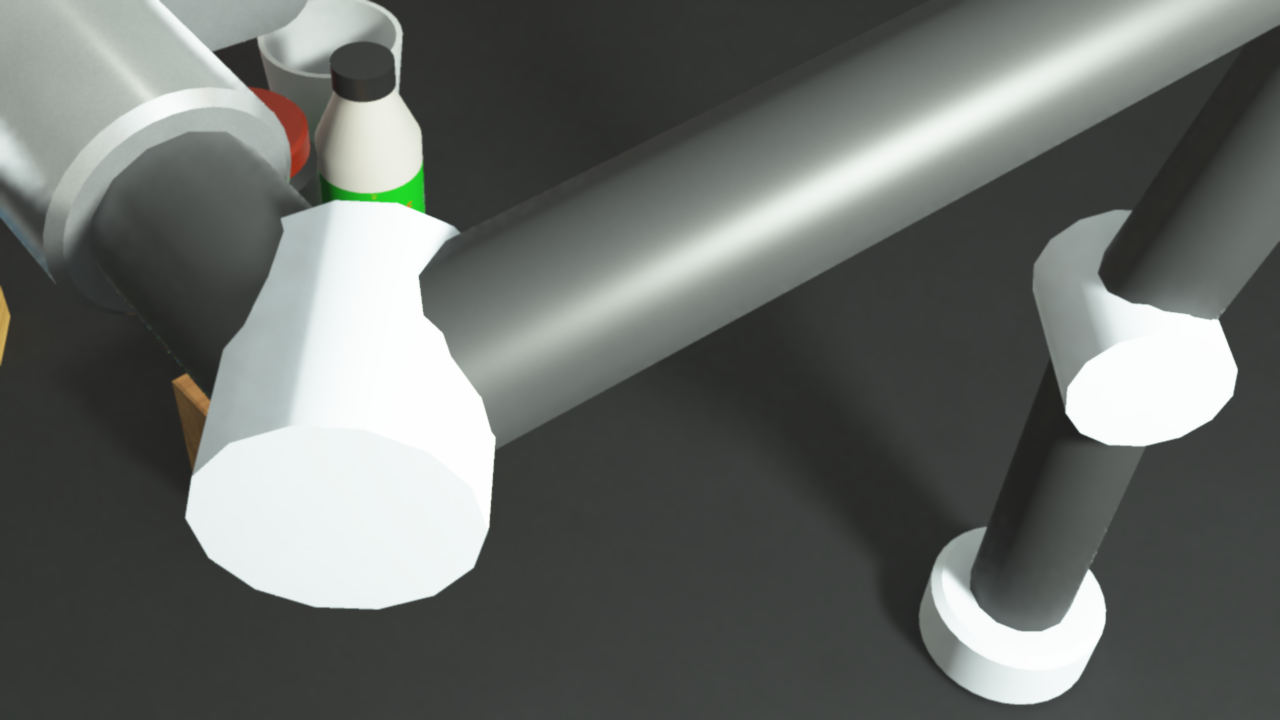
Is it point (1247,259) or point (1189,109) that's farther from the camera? point (1189,109)
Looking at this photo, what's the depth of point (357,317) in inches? 11.6 inches
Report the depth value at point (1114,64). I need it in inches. 13.7 inches
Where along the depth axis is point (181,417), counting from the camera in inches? 27.2 inches
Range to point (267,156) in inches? 14.0 inches
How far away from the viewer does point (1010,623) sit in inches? 25.5 inches
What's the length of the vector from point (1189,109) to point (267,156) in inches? 30.3 inches
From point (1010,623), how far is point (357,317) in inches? 16.8 inches
